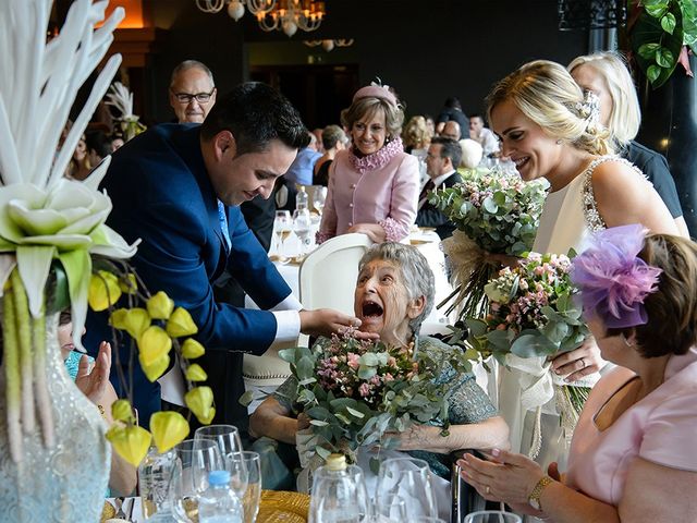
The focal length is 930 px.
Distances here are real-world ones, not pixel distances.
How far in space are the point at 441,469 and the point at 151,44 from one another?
1537cm

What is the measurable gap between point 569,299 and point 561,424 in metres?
0.60

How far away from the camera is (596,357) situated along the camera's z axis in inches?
96.7

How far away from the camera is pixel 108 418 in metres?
2.50

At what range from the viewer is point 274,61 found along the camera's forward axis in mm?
20234

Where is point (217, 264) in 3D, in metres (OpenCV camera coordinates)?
(-0.42, 0.01, 3.01)

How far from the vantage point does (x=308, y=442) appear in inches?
93.0

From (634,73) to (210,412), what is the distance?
3288 millimetres

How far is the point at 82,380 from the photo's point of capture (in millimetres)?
2332

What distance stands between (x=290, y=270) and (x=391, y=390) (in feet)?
8.75

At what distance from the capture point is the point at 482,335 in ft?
8.07

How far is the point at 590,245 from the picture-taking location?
1.91 m

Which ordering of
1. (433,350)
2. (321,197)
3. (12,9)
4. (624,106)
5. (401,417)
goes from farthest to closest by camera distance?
(321,197)
(624,106)
(433,350)
(401,417)
(12,9)

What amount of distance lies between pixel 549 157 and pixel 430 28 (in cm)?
1415

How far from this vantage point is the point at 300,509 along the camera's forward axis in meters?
1.92

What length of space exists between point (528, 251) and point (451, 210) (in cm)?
33

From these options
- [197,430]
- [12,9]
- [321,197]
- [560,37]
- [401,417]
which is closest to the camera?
[12,9]

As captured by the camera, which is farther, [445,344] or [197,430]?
[445,344]

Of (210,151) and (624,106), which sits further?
(624,106)

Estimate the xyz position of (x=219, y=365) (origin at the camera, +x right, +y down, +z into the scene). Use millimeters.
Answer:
(-617, 497, 4441)

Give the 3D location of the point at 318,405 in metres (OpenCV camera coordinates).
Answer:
(-0.08, 0.37, 2.37)

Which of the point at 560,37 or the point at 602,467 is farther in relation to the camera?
the point at 560,37

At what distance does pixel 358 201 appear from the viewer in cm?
528
